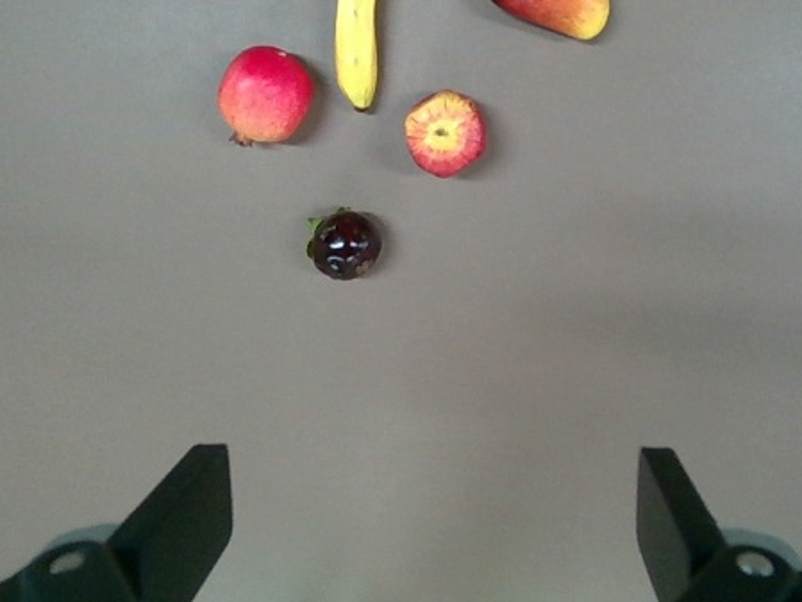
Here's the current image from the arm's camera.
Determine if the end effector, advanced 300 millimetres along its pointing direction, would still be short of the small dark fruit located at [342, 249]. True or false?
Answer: true
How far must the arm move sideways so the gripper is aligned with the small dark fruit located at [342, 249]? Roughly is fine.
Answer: My estimate is 4 inches to the left.
